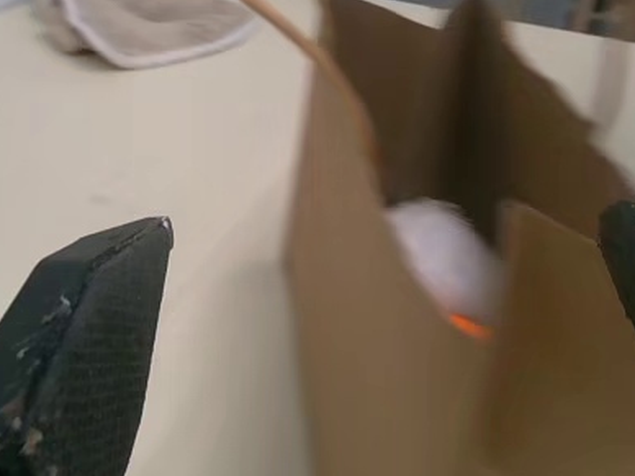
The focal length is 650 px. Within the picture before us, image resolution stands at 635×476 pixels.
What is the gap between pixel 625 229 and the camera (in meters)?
0.091

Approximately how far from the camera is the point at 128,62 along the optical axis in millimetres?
539

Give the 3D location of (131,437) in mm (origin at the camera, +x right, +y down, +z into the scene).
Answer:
(-23, 25, 85)

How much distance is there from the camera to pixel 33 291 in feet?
0.237

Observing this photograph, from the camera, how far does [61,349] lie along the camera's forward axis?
6.6cm

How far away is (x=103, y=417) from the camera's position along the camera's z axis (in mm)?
74

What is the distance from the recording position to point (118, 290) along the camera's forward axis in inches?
3.16

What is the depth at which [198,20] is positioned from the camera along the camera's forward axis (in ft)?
1.972

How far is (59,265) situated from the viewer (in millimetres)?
77

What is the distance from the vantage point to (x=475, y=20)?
243 mm

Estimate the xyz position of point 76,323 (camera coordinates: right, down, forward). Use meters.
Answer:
(-0.025, 0.009, 0.069)

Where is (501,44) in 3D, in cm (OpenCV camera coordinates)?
(7.0, -7.4, 23.8)
